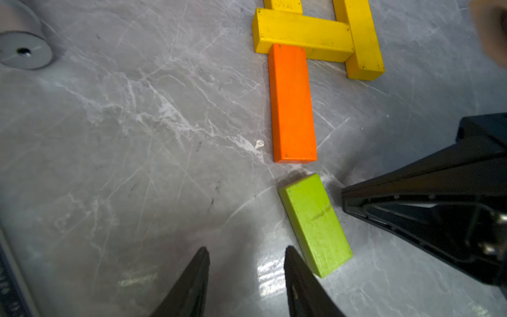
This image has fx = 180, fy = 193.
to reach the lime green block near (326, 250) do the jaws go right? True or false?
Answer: true
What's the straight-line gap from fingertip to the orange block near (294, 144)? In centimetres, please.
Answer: 7.4 centimetres
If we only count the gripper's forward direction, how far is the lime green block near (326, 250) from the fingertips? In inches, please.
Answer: 0.7 inches
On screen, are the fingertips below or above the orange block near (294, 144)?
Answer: below
